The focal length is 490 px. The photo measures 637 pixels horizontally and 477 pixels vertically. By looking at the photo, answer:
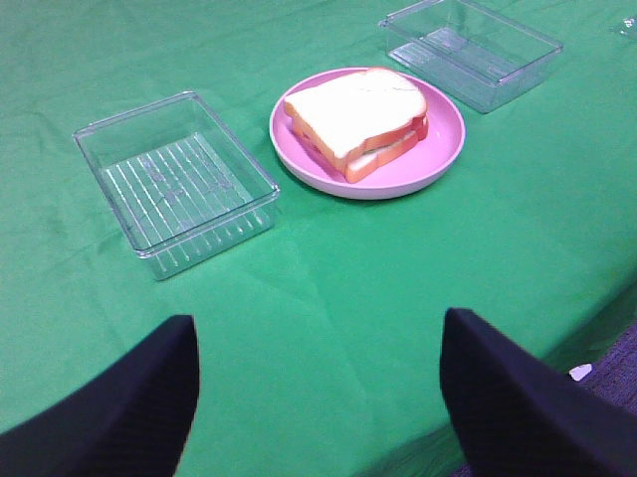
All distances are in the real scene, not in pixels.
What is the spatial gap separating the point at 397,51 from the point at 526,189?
0.276 m

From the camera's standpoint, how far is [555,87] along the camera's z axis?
2.064 ft

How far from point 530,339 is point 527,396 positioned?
0.355 m

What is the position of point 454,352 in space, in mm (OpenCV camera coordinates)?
(31, 31, 111)

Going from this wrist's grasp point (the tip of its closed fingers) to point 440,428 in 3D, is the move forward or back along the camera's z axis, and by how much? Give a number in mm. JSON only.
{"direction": "forward", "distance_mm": 233}

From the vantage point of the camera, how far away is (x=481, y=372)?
97mm

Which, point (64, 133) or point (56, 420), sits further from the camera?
point (64, 133)

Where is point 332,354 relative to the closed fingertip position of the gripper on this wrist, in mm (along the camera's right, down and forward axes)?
(13, 77, 267)

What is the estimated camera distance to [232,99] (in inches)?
24.30

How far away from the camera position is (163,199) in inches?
19.72

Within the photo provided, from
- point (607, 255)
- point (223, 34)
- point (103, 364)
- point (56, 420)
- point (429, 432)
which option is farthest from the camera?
point (223, 34)

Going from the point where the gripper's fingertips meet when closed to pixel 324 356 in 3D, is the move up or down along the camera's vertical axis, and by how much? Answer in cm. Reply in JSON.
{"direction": "down", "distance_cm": 7.8}

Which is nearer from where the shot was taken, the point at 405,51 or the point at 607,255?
the point at 607,255

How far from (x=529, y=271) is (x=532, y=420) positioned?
1.300 feet

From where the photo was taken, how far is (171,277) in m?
0.438

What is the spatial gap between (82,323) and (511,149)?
0.464 m

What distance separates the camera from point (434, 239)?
0.464 metres

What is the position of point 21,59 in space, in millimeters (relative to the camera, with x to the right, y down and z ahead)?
(-408, -218, 685)

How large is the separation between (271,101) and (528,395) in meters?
0.568

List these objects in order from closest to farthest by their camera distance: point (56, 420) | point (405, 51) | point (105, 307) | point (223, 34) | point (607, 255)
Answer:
1. point (56, 420)
2. point (105, 307)
3. point (607, 255)
4. point (405, 51)
5. point (223, 34)

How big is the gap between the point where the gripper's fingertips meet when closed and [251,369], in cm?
27.8

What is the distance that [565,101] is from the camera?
1.996ft

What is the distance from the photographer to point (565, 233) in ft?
1.543

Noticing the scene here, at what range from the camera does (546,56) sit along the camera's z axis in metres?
0.589

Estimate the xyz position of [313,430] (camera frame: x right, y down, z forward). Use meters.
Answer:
(-0.002, 0.152, 0.350)

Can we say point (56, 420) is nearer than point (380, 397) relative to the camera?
Yes

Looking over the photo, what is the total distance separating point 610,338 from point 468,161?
0.737 ft
